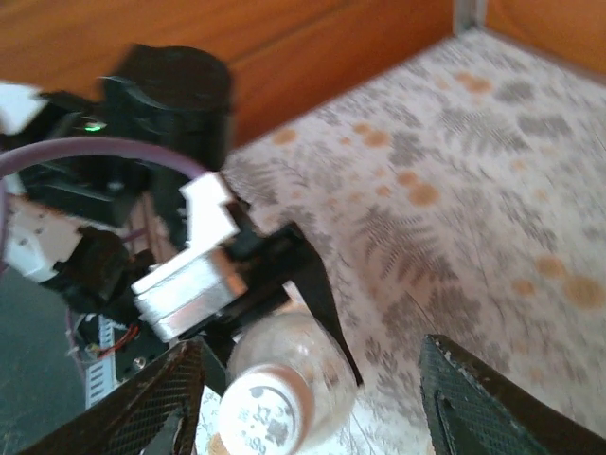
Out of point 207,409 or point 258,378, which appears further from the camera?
point 207,409

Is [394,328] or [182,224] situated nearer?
[182,224]

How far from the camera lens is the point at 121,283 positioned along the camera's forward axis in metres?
0.456

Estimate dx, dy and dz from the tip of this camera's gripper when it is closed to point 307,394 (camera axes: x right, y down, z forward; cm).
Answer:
(-0.1, 2.7, 3.6)

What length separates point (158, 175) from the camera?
0.213 meters

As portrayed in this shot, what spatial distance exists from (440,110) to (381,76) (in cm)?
16.6

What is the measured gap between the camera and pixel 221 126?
20.6 centimetres

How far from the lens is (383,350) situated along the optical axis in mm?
399

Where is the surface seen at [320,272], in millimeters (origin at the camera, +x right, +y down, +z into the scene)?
(9, 23, 208)

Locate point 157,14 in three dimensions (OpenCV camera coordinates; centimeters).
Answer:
(-22.5, -33.0, 55.8)

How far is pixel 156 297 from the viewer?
15.3 centimetres

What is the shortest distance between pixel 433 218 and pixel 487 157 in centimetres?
12.9

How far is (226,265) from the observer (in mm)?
157

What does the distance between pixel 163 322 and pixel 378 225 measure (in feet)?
1.265

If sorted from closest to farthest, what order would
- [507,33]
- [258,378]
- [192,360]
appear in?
[192,360] → [258,378] → [507,33]

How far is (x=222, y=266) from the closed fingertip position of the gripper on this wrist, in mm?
72

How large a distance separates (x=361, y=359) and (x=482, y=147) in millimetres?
352

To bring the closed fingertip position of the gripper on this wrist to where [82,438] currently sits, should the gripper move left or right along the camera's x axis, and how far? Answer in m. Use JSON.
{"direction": "left", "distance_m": 0.034}

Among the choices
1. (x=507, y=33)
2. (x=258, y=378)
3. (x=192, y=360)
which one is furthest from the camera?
(x=507, y=33)

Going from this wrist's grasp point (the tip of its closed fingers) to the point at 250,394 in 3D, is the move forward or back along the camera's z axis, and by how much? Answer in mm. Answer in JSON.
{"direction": "forward", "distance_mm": 28}

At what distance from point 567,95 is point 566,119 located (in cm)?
5.6

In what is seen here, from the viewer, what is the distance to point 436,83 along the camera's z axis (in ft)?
2.127

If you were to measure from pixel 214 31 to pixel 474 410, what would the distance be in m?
0.673

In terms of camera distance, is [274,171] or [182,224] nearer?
[182,224]

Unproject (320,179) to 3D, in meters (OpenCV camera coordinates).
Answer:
(0.025, -0.082, 0.587)

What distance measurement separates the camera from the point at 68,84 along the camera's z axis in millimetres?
573

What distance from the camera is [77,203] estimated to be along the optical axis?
0.227 metres
